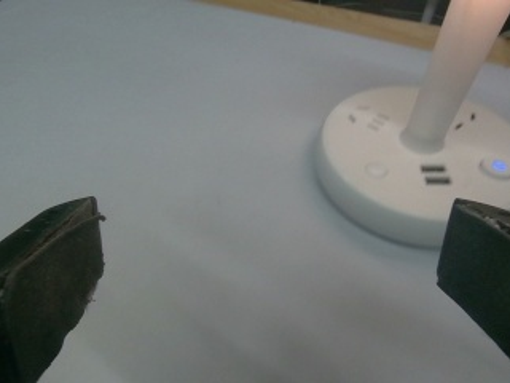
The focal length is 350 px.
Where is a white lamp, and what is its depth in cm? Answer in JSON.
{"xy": [418, 147], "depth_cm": 19.5}
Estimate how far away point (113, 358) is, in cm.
16.5
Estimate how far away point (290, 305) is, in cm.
17.6
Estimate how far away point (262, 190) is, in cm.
22.7
